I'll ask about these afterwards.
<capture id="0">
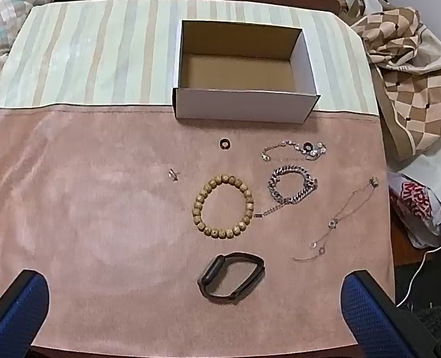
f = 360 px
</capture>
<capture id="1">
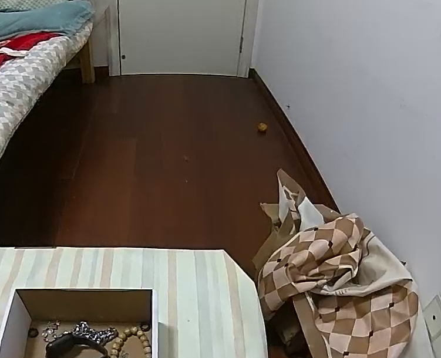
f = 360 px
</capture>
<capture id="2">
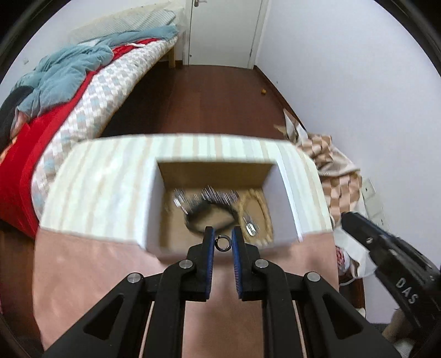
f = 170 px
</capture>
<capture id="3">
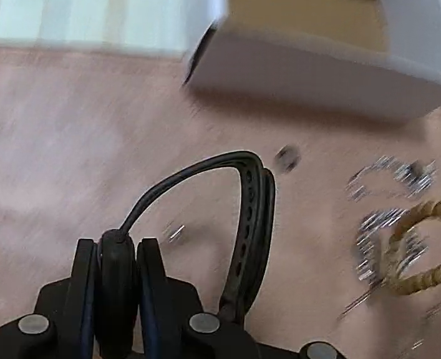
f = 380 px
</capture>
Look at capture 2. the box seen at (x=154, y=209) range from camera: 20.5 cm
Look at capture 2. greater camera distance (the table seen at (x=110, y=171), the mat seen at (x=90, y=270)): the table
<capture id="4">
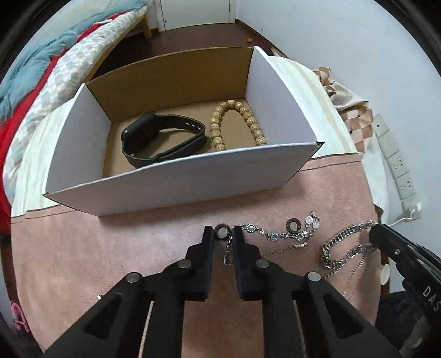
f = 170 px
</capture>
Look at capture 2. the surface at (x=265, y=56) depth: 150.8 cm
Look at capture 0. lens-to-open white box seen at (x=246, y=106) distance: 44.6 cm
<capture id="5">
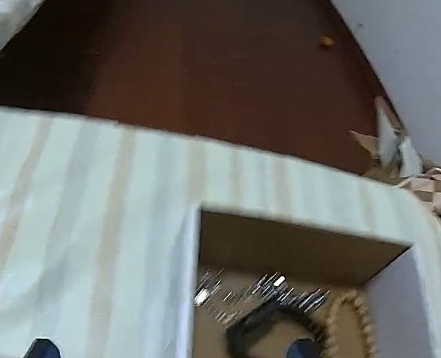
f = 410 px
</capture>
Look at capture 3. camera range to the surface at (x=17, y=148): 17.3 cm
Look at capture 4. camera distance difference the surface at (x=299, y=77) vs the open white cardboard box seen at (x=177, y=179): 10.9 cm
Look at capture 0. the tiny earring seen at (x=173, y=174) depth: 44.0 cm
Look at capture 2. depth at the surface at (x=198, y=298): 6.2 cm
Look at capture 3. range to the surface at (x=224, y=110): 21.3 cm
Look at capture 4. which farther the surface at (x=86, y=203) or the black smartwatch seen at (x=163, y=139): the black smartwatch seen at (x=163, y=139)
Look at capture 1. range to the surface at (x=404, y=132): 90.2 cm
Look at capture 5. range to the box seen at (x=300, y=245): 28.4 cm
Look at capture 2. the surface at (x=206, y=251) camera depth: 8.8 cm
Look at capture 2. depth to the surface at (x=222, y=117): 113.7 cm
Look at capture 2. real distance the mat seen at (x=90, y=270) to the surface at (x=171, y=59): 221.7 cm
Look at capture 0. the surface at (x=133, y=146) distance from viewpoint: 44.9 cm
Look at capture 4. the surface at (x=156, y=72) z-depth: 12.6 cm
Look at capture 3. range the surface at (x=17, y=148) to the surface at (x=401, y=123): 25.3 cm
